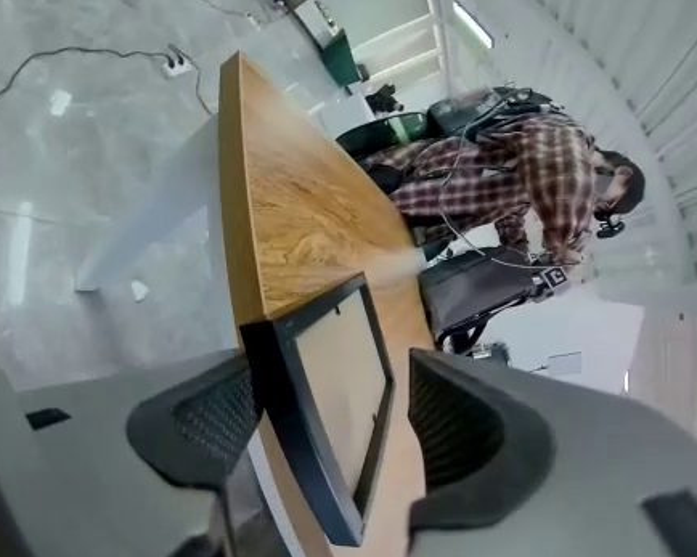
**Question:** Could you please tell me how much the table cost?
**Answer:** I can't tell the table's price from a photo.

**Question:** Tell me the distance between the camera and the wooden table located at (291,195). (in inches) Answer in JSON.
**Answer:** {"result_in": 6.6}

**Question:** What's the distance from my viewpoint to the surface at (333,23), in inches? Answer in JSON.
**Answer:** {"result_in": 114.5}

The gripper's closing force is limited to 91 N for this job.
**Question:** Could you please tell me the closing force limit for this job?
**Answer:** 91 N

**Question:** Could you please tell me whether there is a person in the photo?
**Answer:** Yes, there is.

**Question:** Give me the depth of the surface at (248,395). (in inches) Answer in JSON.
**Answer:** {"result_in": 3.6}

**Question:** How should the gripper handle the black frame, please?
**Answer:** Grip its edge gently and evenly.

